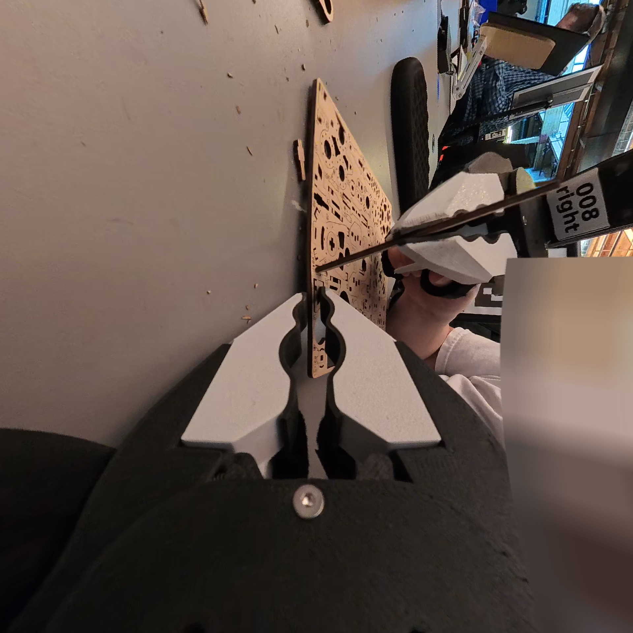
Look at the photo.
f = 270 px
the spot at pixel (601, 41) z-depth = 401.1 cm
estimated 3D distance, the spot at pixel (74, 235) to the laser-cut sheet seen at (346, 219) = 15.3 cm
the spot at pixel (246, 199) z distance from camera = 11.3 cm
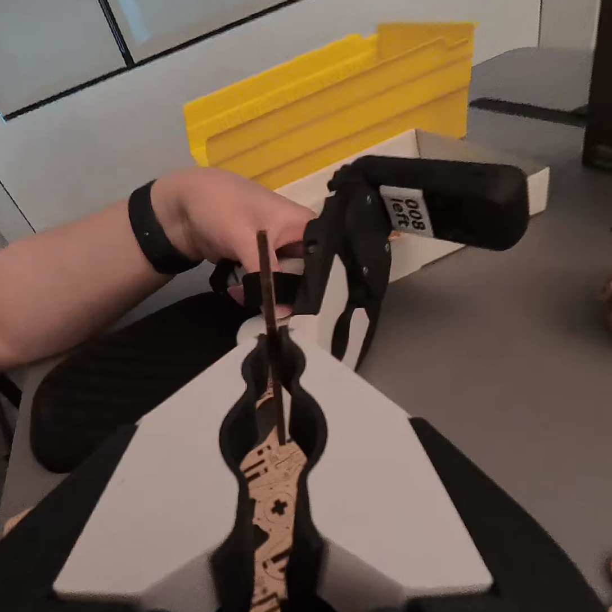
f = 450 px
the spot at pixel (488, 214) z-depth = 25.5 cm
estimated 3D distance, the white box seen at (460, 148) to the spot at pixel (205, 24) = 263.1 cm
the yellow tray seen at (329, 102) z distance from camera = 46.8 cm
